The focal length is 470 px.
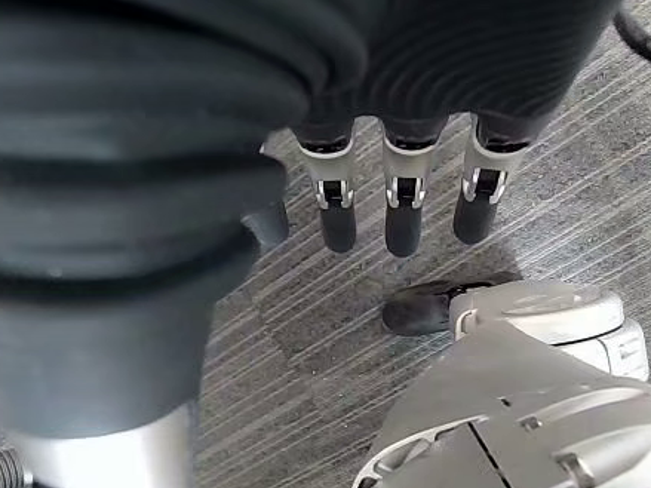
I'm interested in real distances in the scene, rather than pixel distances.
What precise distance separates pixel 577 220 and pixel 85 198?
57.5 centimetres

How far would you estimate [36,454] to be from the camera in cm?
6.2

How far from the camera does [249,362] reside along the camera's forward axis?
65.0 cm

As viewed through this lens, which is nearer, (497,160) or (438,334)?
(497,160)

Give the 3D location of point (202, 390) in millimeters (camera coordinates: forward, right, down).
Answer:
(674, -180, 215)

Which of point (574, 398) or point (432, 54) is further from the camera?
point (574, 398)

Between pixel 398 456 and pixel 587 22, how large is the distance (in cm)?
16.8

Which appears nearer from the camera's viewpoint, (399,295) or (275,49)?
(275,49)

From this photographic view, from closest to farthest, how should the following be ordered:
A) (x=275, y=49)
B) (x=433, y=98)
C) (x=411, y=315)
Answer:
(x=275, y=49) → (x=433, y=98) → (x=411, y=315)

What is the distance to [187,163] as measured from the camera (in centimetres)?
5.3

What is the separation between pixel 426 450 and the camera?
18.1cm

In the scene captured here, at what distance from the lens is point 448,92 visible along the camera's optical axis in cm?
8.7

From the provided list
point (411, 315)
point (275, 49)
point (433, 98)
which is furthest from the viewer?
point (411, 315)

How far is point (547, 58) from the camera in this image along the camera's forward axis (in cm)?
8.1

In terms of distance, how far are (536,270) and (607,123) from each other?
0.578ft

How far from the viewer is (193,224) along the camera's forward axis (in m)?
0.055

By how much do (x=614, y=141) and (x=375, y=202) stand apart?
276 millimetres

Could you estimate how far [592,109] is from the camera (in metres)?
0.523

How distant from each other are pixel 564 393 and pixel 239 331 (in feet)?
1.715

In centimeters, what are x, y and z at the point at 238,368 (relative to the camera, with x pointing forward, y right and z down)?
(65.5, -12.5, 17.8)

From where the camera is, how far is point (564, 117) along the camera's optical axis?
53.3cm

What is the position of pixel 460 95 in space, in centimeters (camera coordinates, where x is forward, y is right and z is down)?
(8.9, 2.5, -2.7)

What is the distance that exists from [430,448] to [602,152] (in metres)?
0.471
